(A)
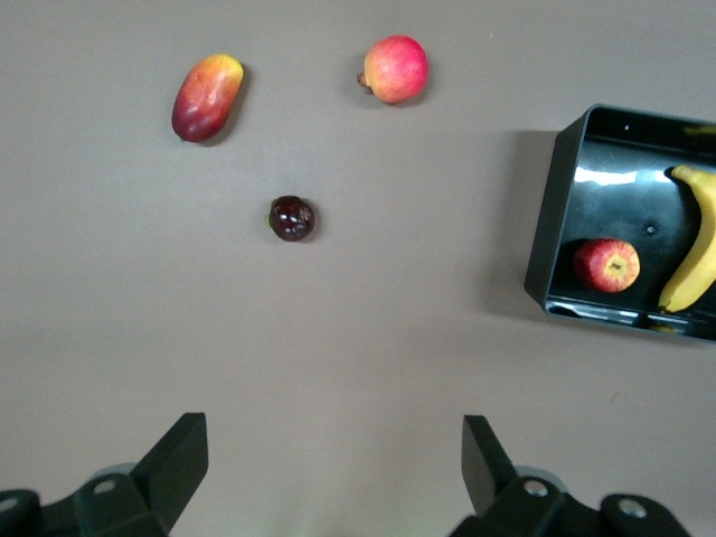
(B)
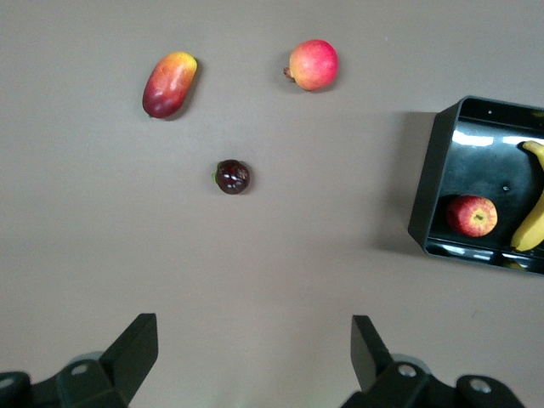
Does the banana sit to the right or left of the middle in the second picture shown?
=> right
